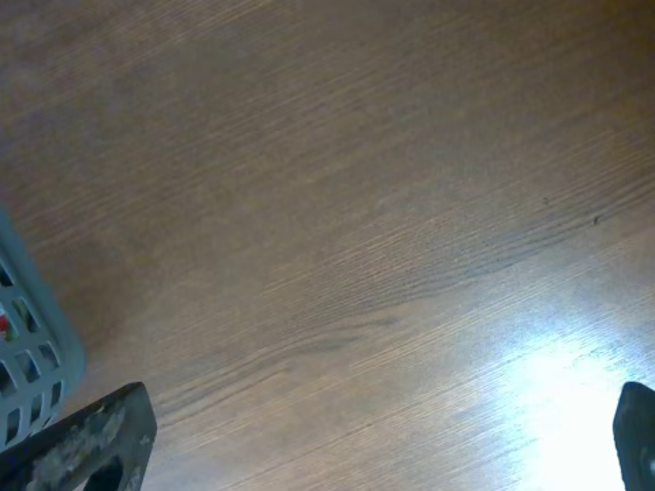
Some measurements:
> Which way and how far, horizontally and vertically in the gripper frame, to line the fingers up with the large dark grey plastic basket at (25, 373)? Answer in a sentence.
Go 23.8 centimeters left and 12.4 centimeters down.
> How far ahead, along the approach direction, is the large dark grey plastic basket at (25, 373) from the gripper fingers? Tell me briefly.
Approximately 15.2 centimeters.
